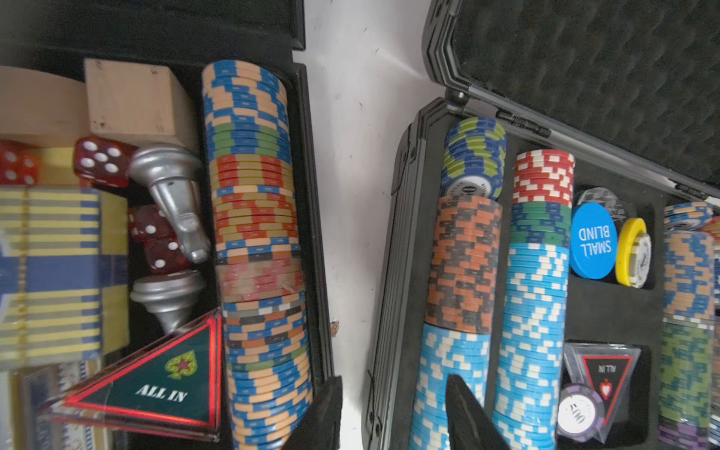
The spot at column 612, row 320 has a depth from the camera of 19 cm.
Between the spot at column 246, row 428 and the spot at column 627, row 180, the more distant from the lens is the spot at column 627, row 180.
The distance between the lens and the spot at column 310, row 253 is 15 cm.
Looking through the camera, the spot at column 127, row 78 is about 12 cm away.
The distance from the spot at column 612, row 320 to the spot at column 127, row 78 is 33 cm.
